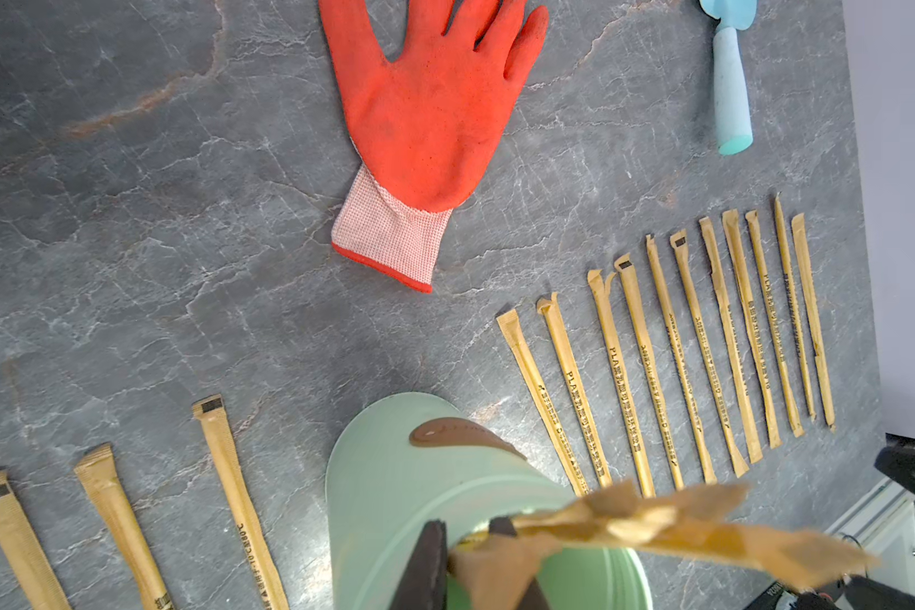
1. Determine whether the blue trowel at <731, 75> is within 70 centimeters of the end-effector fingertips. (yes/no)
Yes.
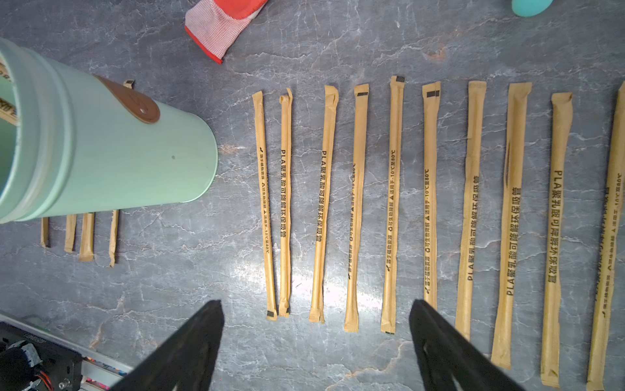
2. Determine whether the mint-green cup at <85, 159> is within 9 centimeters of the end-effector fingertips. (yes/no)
No.
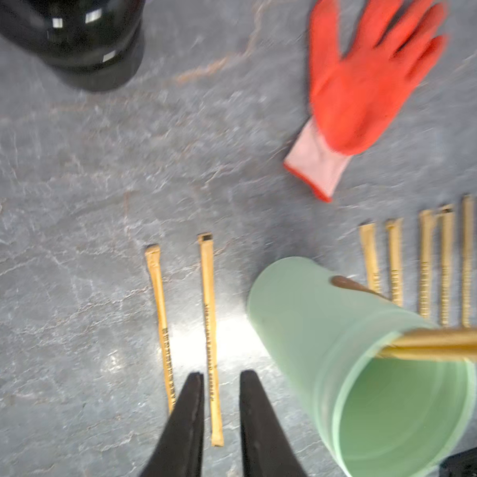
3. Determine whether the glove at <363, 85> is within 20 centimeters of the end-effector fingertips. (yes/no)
No.
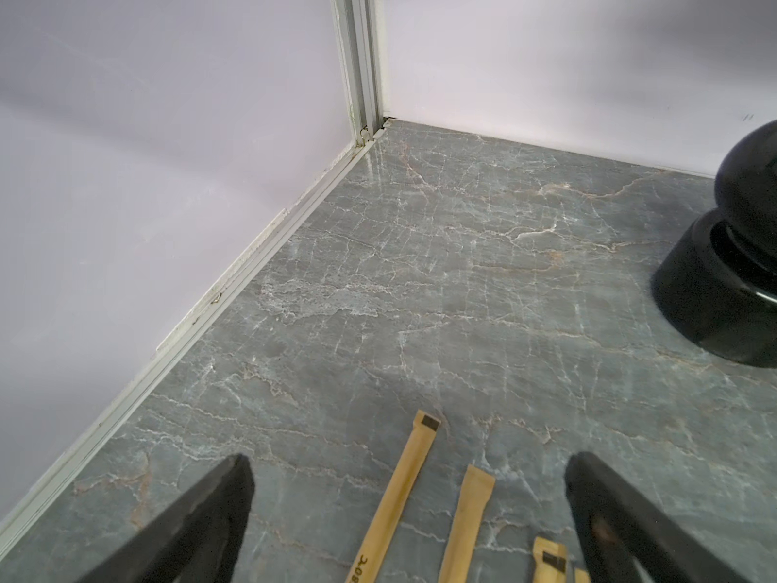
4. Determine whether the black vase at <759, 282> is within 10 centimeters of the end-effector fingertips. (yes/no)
No.
